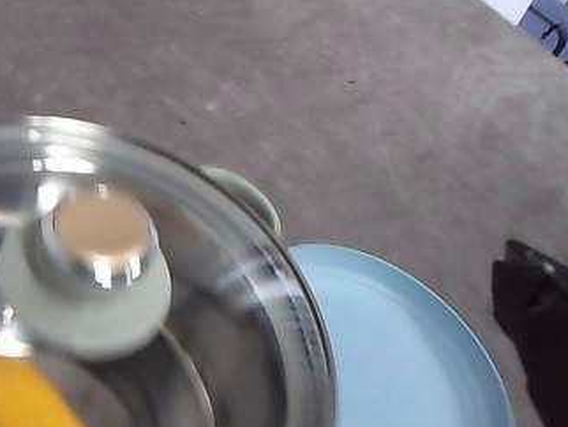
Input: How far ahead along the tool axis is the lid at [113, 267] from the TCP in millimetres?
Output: 149 mm
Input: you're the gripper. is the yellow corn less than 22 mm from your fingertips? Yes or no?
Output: no
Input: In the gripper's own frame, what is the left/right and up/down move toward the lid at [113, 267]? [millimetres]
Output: 44 mm left / 91 mm down
